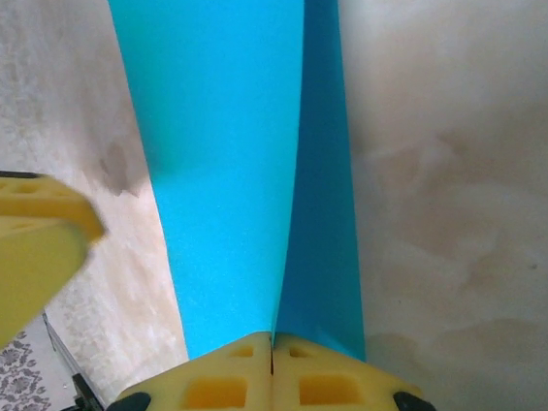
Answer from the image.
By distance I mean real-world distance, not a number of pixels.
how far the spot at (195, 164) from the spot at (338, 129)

0.060 m

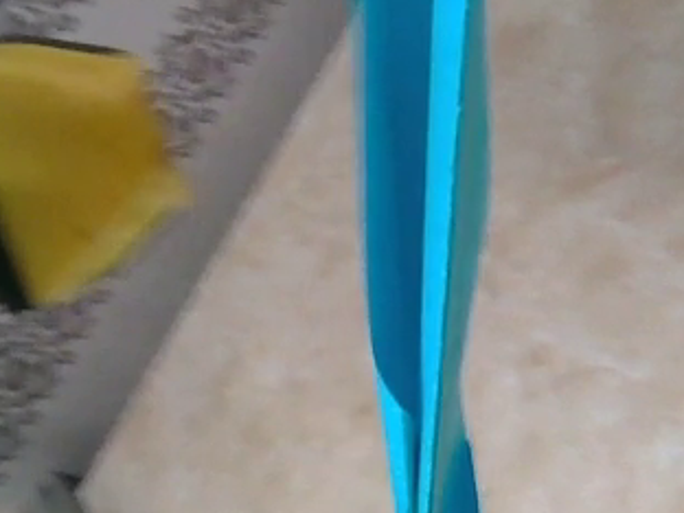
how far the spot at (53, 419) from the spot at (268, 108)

0.323 m

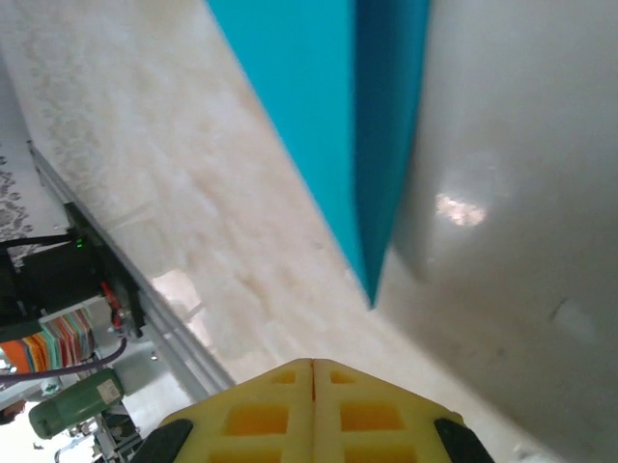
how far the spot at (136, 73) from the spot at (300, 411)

0.173 m

